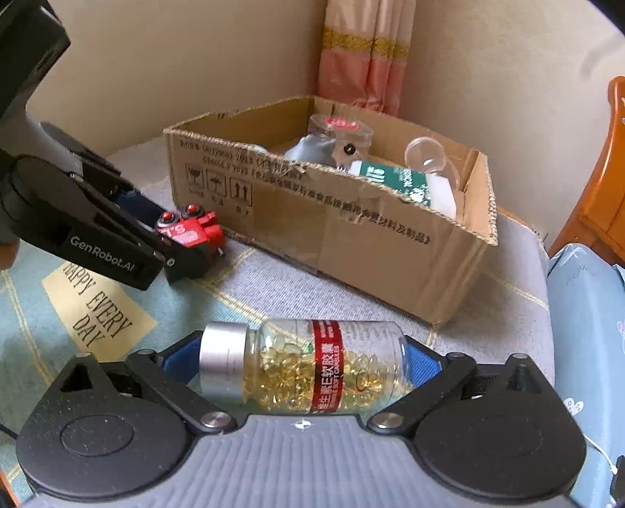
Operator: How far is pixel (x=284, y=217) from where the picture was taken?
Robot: 187 mm.
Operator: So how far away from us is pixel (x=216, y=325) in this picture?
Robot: 112 mm.
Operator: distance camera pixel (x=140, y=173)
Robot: 288 mm.
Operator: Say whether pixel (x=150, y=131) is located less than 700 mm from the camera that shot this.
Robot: Yes.
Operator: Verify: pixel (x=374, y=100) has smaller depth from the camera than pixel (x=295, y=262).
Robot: No.
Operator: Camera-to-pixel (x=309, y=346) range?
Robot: 107 mm.
